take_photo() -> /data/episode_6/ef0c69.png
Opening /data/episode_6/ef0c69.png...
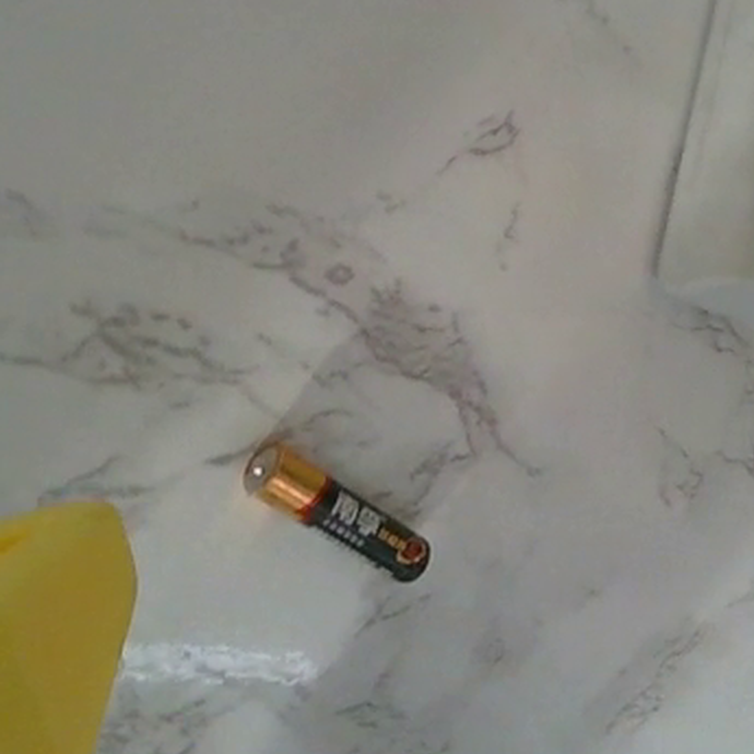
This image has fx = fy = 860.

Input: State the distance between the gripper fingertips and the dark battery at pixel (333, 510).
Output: ~6.9 centimetres
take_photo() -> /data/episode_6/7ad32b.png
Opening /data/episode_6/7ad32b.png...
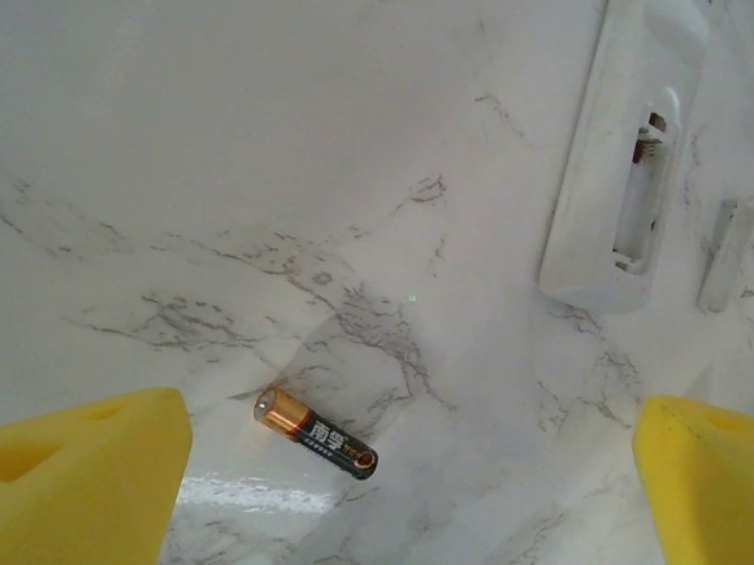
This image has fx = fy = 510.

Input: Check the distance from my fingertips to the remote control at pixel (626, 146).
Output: ~13.3 centimetres
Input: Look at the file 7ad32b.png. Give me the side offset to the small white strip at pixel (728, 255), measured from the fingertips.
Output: 15.8 centimetres right
